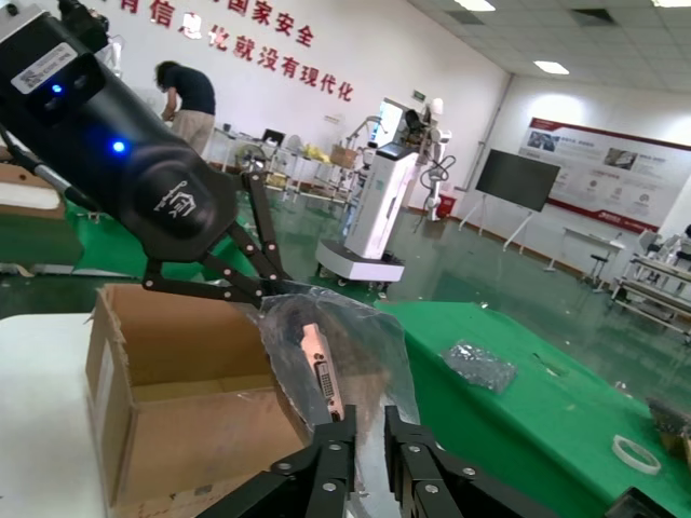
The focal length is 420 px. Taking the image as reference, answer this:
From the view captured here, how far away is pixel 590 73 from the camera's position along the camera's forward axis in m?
6.636

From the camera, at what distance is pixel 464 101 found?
24.051 feet

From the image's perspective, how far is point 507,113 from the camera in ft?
25.742

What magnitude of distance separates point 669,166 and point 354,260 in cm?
565.4

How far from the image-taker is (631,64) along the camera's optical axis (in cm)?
590.5

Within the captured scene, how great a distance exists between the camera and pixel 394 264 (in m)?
3.500

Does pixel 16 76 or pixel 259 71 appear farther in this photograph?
pixel 259 71

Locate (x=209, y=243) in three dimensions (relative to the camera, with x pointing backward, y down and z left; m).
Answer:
(-0.298, -0.013, 0.097)

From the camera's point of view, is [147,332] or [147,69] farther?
[147,69]

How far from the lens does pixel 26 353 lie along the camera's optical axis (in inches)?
24.17

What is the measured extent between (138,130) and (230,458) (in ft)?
1.150

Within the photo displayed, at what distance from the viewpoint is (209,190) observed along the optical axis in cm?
29.4

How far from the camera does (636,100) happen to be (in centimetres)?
649.6

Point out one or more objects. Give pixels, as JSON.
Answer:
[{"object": "brown box", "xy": [184, 398]}, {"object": "graphics card", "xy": [322, 378]}]

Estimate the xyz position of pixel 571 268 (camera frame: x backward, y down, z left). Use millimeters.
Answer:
(-6831, 103, -3636)

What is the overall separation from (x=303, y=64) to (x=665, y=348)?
226.48 inches

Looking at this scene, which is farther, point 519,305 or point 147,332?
point 519,305

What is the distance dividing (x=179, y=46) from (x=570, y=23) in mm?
4984
